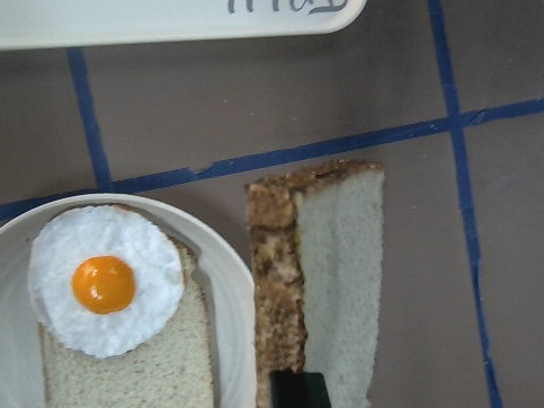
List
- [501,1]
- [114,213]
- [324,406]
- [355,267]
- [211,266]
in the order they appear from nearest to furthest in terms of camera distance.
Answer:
[324,406] → [355,267] → [114,213] → [211,266] → [501,1]

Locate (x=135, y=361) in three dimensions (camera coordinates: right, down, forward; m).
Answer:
(-0.085, 0.099, 0.324)

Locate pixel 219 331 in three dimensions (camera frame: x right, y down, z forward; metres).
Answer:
(-0.035, 0.084, 0.343)

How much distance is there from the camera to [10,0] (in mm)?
313

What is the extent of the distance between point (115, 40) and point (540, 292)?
348 mm

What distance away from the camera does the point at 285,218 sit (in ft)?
0.501

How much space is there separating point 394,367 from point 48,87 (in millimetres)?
301

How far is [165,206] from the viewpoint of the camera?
12.29 inches

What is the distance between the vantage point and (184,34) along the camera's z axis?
1.085 ft

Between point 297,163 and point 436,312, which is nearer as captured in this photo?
point 297,163

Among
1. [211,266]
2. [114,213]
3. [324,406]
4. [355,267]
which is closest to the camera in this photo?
[324,406]

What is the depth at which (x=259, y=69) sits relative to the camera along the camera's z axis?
0.346 meters

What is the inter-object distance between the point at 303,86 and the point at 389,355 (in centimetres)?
19.9

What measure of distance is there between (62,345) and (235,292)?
0.111m

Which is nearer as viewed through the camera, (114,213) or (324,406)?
(324,406)

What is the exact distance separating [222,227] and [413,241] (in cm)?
13.7

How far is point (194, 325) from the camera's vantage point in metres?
0.331

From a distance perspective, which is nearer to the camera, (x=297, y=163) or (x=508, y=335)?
(x=297, y=163)

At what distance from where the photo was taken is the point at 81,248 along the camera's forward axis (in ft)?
1.004

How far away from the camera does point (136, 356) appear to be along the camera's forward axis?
324 millimetres

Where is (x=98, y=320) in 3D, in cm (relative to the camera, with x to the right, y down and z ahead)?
(-10.3, 7.0, 30.8)

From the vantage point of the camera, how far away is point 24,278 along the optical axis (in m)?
0.317

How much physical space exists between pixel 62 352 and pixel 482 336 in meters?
0.293
